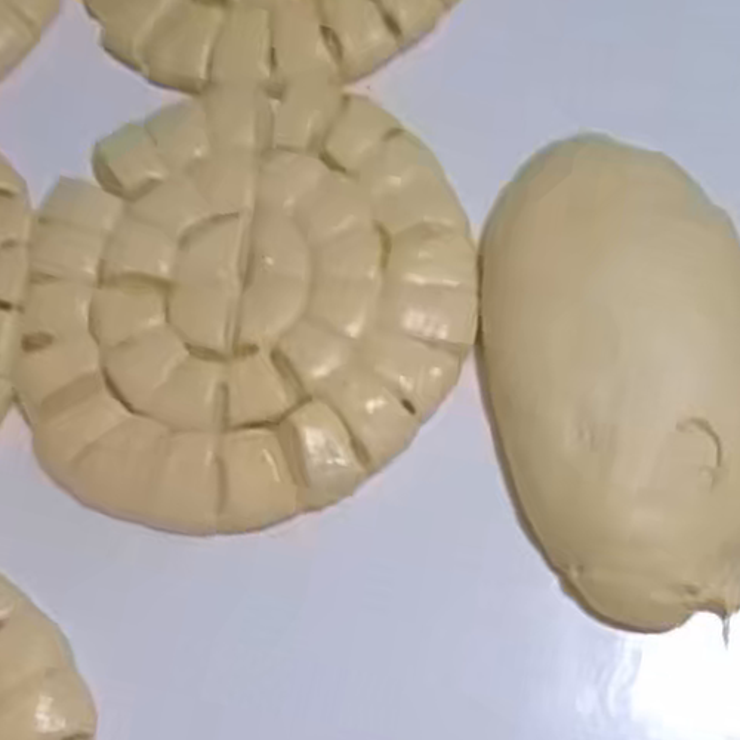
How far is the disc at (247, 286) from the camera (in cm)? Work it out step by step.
Edge pixels: (22, 314), (478, 311)
Real span ≈ 30.1 cm
Apparent span = √((478 - 22)² + (314 - 311)²) = 456 px
Focal length ≈ 1090 px
Depth = focal length × real span / apparent span = 1090 × 30.1 / 456 = 71.9 cm
